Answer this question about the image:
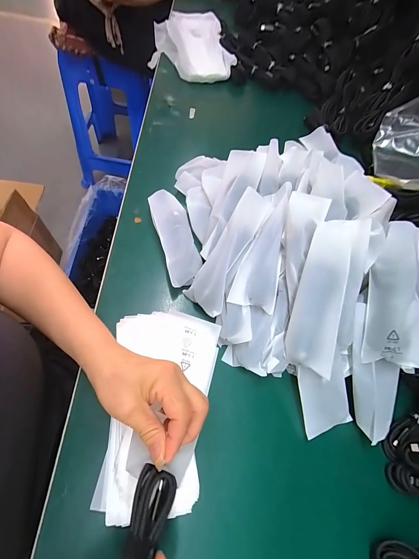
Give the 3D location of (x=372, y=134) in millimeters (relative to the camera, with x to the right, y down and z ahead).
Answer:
(292, -253, 531)

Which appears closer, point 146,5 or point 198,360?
point 198,360

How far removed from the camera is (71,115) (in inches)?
42.79

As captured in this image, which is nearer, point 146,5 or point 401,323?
point 401,323

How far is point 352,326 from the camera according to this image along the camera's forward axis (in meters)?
0.315

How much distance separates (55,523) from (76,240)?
0.890 m

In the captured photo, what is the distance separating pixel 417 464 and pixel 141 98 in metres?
1.362

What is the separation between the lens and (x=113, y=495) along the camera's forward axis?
23.9 cm

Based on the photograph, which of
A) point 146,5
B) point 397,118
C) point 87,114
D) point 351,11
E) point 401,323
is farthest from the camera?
point 87,114

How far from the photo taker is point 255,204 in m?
0.323

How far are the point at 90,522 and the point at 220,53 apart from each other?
2.583 feet

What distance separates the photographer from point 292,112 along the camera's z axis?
0.616m

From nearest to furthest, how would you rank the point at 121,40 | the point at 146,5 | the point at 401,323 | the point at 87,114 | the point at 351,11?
the point at 401,323 → the point at 351,11 → the point at 146,5 → the point at 121,40 → the point at 87,114

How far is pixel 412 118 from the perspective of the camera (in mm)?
492

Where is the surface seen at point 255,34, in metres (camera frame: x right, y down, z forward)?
(0.091, -0.498, 0.617)

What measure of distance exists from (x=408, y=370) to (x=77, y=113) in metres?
1.297

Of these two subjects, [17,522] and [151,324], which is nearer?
[17,522]

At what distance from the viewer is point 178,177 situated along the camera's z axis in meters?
0.431

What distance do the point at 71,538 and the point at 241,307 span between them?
0.296 meters

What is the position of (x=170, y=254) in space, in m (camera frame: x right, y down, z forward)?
(-0.056, -0.030, 0.365)

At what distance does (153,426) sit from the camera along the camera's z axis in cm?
20.4

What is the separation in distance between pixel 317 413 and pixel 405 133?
0.479 metres

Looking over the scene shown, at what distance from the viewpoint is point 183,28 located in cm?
61.8
